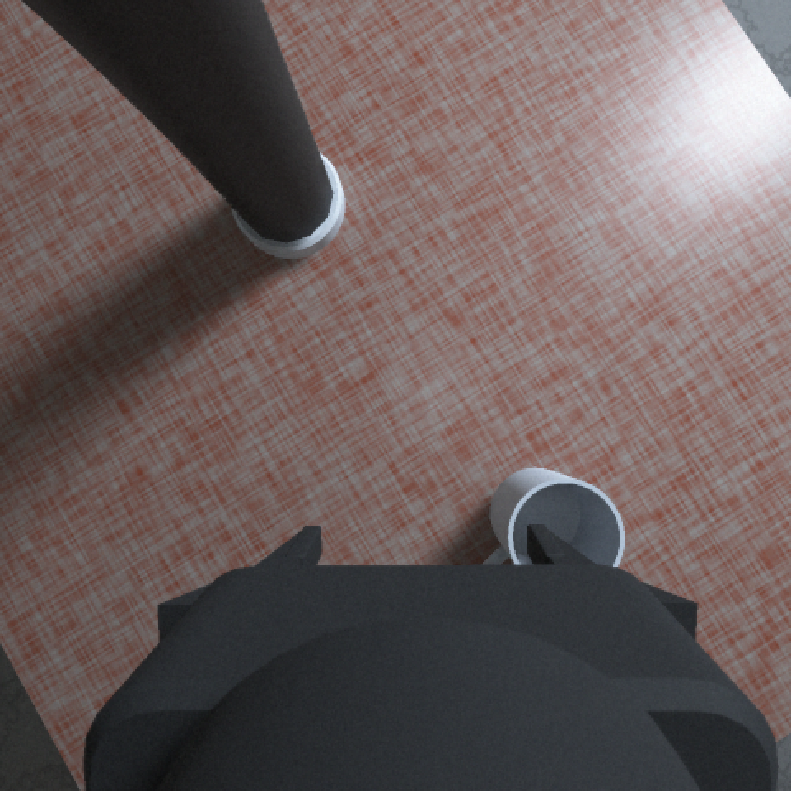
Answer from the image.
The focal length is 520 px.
Question: In the gripper frame, what is the left/right and up/down move toward the spot at 505,122?
Answer: right 0.068 m; up 0.243 m

Question: how far do the fingers have to go forward to get to the mug
Answer: approx. 0.244 m

Question: The mug right of the gripper?
Answer: yes

